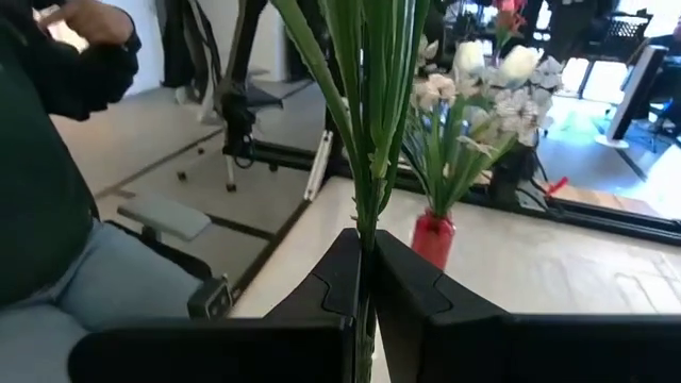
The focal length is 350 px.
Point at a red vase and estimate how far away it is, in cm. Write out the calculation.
Position in the image: (431, 236)
Opposite edges: (413, 233), (451, 244)
Apparent size = sqrt((451 - 413)^2 + (244 - 233)^2) = 40 px
Real size: about 5.1 cm
Depth = focal length * real size / apparent size = 350 * 5.1 / 40 = 44.6 cm
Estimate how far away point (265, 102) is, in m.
2.19
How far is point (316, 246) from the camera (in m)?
0.57
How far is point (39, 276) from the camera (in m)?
0.60
